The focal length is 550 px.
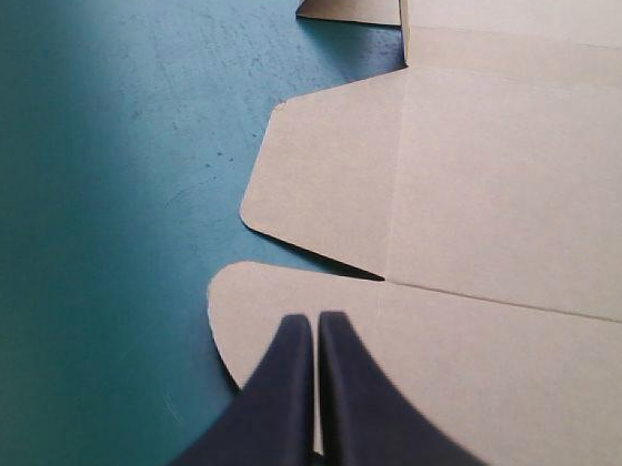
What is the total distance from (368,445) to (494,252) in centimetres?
28.1

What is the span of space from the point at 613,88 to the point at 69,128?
0.414 meters

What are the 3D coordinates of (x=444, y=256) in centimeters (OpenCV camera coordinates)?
(8.0, 1.4, 33.0)

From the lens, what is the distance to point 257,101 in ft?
1.379

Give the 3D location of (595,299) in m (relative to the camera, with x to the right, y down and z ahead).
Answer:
(0.159, 0.037, 0.312)

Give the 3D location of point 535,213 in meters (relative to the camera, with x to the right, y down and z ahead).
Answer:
(0.143, -0.013, 0.350)

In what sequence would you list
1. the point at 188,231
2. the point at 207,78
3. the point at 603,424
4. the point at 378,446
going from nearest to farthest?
the point at 378,446 → the point at 603,424 → the point at 188,231 → the point at 207,78

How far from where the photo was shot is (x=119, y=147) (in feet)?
1.276

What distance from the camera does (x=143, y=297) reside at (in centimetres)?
31.4

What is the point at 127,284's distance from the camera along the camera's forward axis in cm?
31.9

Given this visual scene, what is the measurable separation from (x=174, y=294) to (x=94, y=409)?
0.233ft

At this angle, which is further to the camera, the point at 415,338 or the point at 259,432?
the point at 415,338

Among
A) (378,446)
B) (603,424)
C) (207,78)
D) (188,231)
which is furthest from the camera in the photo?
(207,78)

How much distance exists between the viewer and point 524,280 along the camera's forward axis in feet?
1.050

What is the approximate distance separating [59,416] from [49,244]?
0.362 ft

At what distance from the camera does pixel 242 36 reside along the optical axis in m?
0.476

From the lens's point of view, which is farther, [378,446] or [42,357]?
[42,357]

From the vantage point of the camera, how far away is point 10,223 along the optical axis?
1.138 ft

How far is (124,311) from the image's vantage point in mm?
309

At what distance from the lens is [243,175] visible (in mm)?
372

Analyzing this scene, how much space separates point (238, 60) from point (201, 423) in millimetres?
299

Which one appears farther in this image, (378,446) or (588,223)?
(588,223)

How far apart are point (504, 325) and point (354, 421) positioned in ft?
0.810
